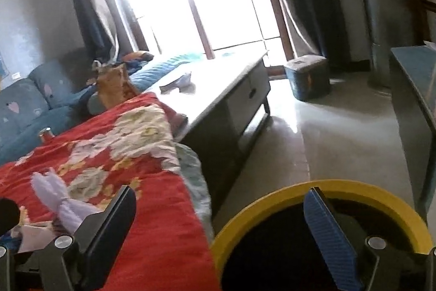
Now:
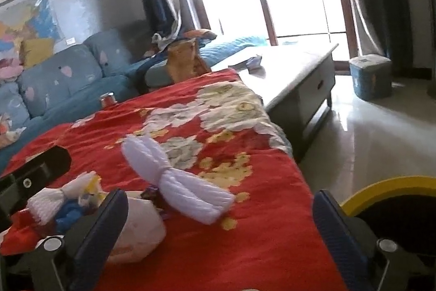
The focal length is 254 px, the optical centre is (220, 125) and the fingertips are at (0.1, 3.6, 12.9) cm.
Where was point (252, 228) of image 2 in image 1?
[132, 248]
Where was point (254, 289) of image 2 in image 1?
out of view
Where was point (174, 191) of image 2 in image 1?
[68, 219]
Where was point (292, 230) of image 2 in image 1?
[163, 249]
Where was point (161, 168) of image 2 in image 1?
[60, 200]
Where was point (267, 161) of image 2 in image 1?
[155, 183]
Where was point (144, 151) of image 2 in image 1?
[46, 186]
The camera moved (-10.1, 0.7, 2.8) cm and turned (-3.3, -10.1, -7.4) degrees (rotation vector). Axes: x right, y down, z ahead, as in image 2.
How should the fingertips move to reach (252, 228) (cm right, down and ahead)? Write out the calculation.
In image 1: (132, 248)
Lens distortion: too large to triangulate
Estimated depth ≈ 23.7 cm
Right of the camera ≈ 3.2 cm
Down from the camera ≈ 10.4 cm
From the fingertips = (right, down, depth) - fingertips = (3.2, 10.4, 23.7) - (0.1, 3.6, 12.9) = (3.1, 6.8, 10.8) cm
Between the fingers? no
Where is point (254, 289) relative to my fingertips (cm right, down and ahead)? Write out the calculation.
In image 1: out of view, so can't triangulate
Estimated depth ≈ 17.2 cm
Right of the camera ≈ 2.8 cm
Down from the camera ≈ 13.2 cm
From the fingertips = (right, down, depth) - fingertips = (2.8, 13.2, 17.2) - (0.1, 3.6, 12.9) = (2.7, 9.6, 4.3) cm
Between the fingers? no
